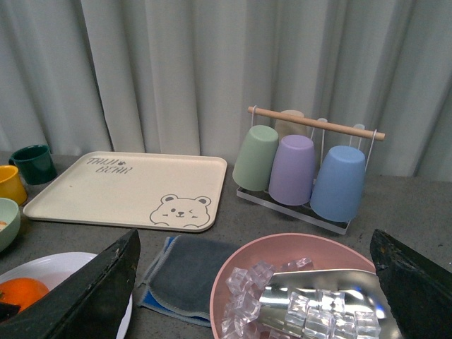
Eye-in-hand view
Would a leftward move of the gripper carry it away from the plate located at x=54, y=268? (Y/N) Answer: N.
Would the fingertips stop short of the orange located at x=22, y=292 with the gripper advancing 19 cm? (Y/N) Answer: N.
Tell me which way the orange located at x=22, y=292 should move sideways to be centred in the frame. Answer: Right.
